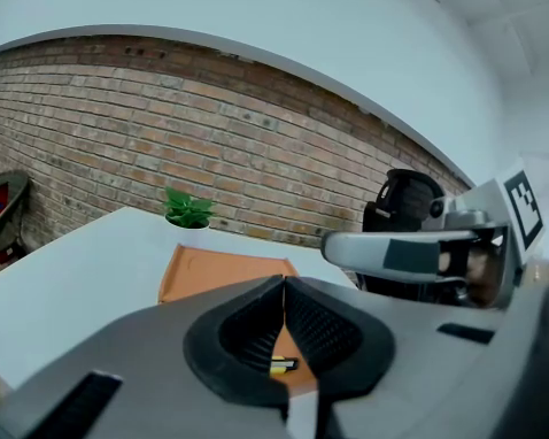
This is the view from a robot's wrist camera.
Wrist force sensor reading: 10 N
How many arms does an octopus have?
An octopus has eight arms.
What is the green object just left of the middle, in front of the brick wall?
It is a leafy green plant.
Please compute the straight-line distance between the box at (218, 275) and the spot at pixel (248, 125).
About 591 millimeters
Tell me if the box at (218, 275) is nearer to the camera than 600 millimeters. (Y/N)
Y
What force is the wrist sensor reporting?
The wrist sensor is reporting 10 N.
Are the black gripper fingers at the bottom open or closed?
They are closed.
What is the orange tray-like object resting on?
The orange tray-like object is resting on the white table.
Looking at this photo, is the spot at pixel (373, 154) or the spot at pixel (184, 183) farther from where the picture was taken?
The spot at pixel (373, 154)
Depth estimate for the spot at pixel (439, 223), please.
About 125 millimeters
